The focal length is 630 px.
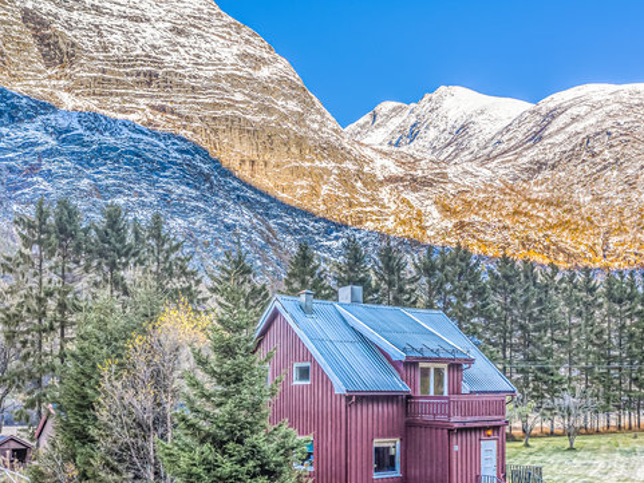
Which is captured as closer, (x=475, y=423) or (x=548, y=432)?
(x=475, y=423)

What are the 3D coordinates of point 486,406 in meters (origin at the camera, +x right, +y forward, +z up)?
(5.67, 21.48, -5.68)

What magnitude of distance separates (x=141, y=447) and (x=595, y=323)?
163 ft

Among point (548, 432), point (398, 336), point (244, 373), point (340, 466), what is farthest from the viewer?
point (548, 432)

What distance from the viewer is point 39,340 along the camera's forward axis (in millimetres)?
35646

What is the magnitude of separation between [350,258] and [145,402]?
29.2 meters

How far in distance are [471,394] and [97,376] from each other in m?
13.6

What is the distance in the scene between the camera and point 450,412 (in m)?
20.2

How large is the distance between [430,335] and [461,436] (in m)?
5.14

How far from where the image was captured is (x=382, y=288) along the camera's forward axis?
5112 centimetres

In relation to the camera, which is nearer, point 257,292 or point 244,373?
point 244,373

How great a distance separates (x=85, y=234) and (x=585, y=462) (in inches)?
1408

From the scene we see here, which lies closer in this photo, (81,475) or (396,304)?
(81,475)

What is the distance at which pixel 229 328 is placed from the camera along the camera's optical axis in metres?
15.8

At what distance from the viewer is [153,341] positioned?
72.7ft

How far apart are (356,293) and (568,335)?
3958 cm

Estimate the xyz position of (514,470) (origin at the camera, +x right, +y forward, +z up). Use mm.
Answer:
(7753, 25065, -9213)

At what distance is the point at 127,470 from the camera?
846 inches

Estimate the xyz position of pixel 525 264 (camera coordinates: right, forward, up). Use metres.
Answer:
(19.84, 60.86, -2.23)

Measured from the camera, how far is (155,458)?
72.2 ft

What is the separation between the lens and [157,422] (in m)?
22.1

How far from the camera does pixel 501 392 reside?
82.0ft

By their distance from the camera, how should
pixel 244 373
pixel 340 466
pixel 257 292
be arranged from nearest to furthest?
pixel 244 373 → pixel 340 466 → pixel 257 292
